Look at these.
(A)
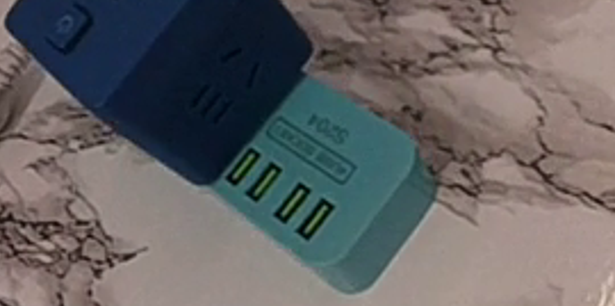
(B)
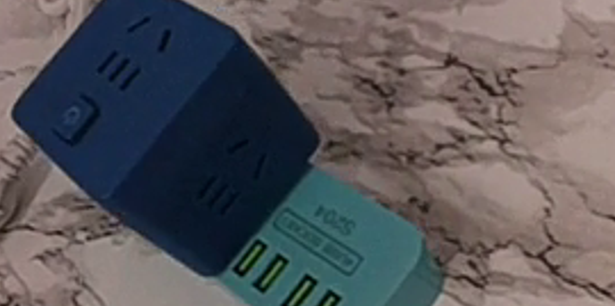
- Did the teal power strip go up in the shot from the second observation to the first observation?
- yes
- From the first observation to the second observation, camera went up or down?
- up
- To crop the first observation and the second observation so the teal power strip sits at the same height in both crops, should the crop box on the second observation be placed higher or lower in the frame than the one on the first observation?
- lower
